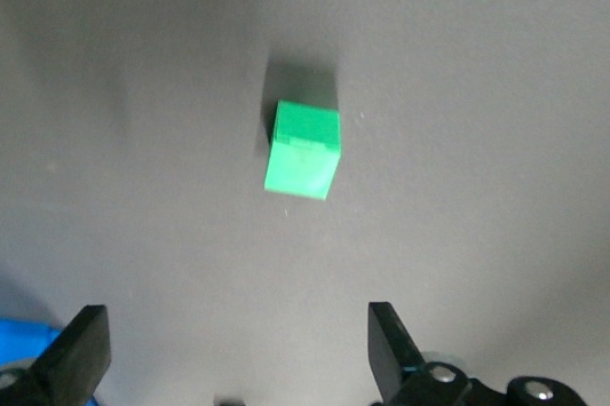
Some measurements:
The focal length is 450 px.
Before the grasp: does the green cube fit within a 0.014 m grip aperture? Write 1 for yes and 0 for no.
Answer:
0
